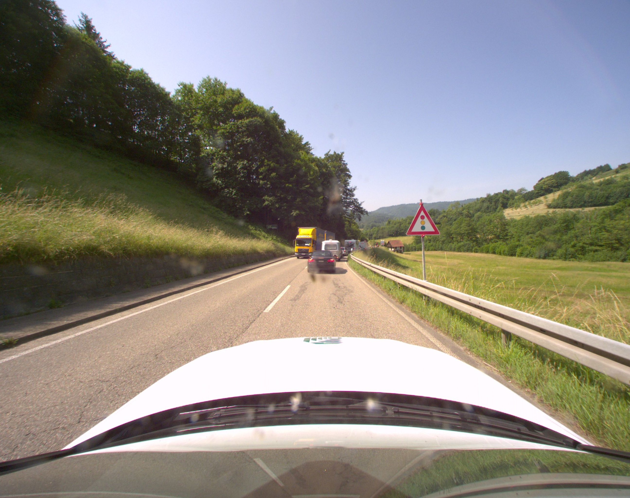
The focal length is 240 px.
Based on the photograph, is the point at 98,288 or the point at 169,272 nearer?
the point at 98,288

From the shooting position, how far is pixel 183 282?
1001 cm

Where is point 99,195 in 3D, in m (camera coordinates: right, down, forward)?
(-14.17, -3.28, 15.17)

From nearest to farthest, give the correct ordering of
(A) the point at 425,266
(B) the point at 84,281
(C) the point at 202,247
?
(B) the point at 84,281, (C) the point at 202,247, (A) the point at 425,266

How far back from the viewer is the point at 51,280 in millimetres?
5940

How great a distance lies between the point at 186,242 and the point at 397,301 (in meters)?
10.4

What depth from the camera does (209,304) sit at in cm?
660

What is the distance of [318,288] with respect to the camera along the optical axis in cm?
889

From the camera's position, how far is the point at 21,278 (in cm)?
536

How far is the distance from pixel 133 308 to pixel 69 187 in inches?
652

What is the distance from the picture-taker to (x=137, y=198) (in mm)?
23207

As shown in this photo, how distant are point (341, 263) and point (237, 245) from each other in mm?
9405

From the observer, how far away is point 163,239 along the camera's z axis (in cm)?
1070

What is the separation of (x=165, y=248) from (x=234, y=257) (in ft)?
24.4

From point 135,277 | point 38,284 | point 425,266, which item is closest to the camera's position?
point 38,284

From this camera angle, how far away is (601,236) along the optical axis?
68.3 metres

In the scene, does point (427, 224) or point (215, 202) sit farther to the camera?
point (215, 202)

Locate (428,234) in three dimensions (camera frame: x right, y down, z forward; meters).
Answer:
(2.62, -0.32, 5.66)

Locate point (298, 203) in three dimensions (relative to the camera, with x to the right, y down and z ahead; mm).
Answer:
(-3674, -7547, 40621)

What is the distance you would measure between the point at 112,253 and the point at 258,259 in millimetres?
15180

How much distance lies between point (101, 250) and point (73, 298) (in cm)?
163

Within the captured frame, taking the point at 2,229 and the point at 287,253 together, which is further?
the point at 287,253

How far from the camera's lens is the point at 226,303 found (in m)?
6.61
